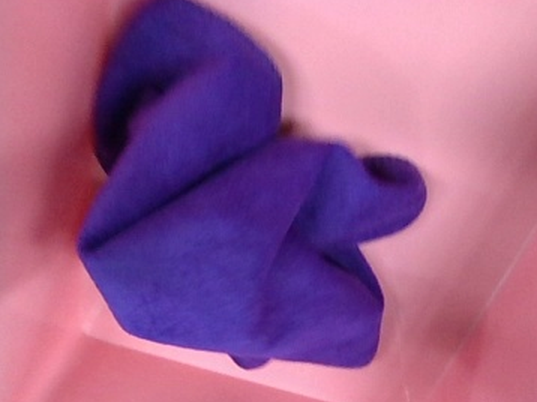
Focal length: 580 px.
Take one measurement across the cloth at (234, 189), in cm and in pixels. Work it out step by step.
True size ≈ 13.8 cm
Opposite edges: (97, 145), (378, 236)
Apparent size = √((378 - 97)² + (236 - 145)²) = 295 px
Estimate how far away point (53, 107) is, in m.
0.223
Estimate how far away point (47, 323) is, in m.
0.298
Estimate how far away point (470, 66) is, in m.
0.247
